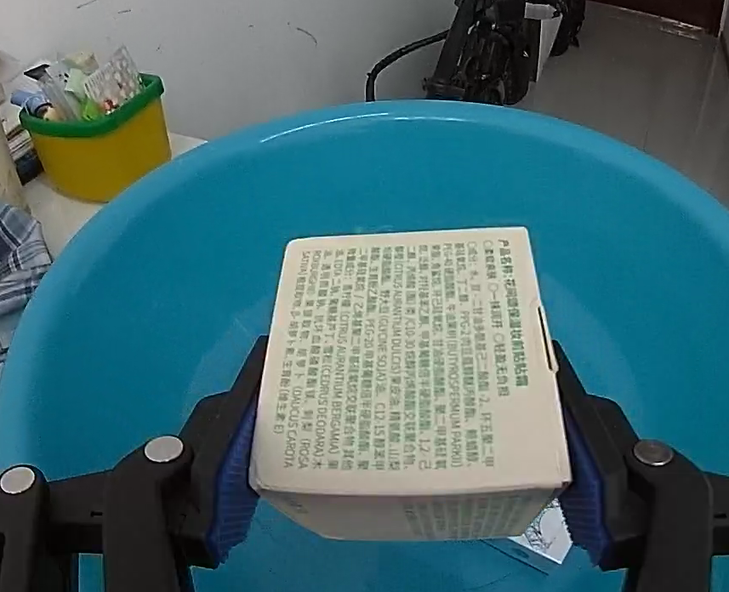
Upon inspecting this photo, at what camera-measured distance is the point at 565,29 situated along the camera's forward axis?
8.013 feet

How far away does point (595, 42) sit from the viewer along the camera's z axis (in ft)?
8.74

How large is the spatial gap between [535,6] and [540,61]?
1.152 feet

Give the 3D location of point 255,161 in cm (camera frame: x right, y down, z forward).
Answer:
(-6.5, -7.8, 29.8)

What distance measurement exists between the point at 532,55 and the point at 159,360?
2.31 metres

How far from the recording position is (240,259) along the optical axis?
1.010ft

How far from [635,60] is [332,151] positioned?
2.93 metres

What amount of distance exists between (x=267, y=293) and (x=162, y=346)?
0.08 m

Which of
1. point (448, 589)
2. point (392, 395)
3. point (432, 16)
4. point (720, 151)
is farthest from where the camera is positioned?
point (720, 151)

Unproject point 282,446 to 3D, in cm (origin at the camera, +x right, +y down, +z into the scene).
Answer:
(-1.5, 2.7, 9.1)

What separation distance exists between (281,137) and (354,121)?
0.150ft

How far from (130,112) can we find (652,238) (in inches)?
15.39

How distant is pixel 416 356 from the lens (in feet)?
0.32

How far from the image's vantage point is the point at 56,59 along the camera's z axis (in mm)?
620

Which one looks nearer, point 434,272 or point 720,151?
point 434,272

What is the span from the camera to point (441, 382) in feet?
0.30

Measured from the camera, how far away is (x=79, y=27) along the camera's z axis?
63.1 cm

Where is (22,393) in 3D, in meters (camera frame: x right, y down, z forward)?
(-0.136, 0.044, 0.175)

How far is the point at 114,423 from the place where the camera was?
0.22 m

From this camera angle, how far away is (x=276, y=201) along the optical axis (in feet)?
1.02

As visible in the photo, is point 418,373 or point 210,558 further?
point 418,373

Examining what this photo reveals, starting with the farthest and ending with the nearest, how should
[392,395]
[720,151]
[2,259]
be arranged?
[720,151]
[2,259]
[392,395]
